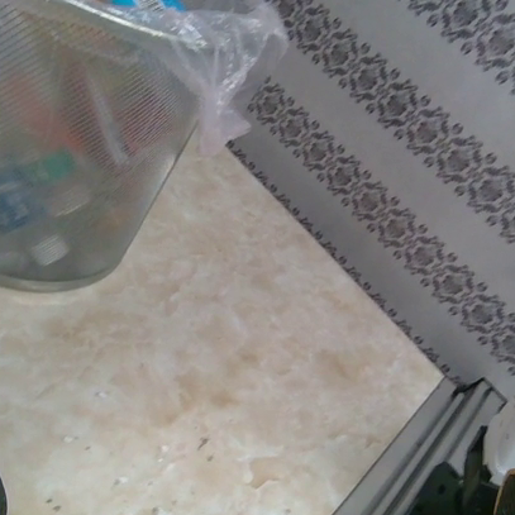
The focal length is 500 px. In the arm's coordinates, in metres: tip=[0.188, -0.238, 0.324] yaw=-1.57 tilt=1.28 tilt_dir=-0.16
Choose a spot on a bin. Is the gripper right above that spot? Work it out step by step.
Bin: pixel (27, 139)
Where the gripper would land: below the image
Offset right in the image ~ -0.105 m
Offset up in the image ~ 0.279 m
Image right, in the arm's axes = (cos(yaw), sin(yaw)) = (cos(-1.57), sin(-1.57)) = (0.001, -1.000)
Image up, in the arm's axes = (-sin(yaw), cos(yaw)) = (1.000, 0.001)
Move = offset right * image right + offset up * image up = -0.105 * (0.001, -1.000) + 0.279 * (1.000, 0.001) = (0.279, 0.105) m
Target = tip + move = (0.188, -0.238) + (0.279, 0.105) = (0.467, -0.133) m
Distance to move = sqrt(0.279**2 + 0.105**2) = 0.298 m
Lined up (within 0.02 m)? 0.298 >= 0.02, so no
